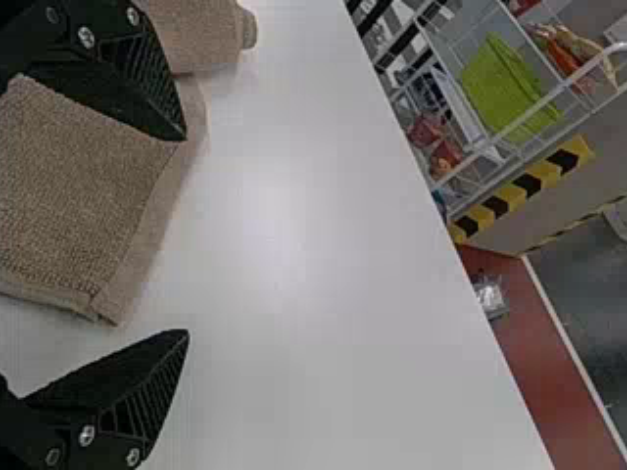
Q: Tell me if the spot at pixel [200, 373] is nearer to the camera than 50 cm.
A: Yes
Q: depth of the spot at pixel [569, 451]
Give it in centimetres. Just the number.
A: 185.9
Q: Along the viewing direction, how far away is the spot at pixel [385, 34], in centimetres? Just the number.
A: 342.0
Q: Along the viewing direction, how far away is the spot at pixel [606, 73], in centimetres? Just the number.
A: 121.2
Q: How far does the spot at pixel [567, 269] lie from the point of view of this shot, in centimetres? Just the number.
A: 331.4
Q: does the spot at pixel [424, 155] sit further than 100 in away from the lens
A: No
